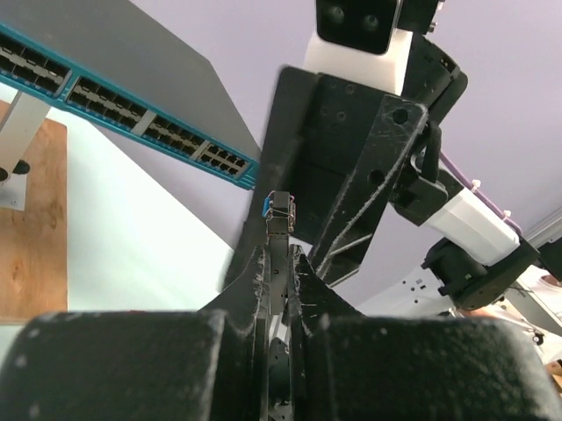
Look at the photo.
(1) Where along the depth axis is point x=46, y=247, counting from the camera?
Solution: about 47.4 centimeters
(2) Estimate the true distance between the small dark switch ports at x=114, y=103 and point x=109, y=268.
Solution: about 33.0 centimeters
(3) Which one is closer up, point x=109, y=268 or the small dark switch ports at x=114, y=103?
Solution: the small dark switch ports at x=114, y=103
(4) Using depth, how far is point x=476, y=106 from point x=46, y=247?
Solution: about 80.7 centimeters
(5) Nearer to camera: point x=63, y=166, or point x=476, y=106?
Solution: point x=63, y=166
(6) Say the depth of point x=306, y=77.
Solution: about 19.1 centimeters
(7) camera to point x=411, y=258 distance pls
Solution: about 81.4 centimeters
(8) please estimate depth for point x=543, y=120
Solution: about 69.5 centimeters
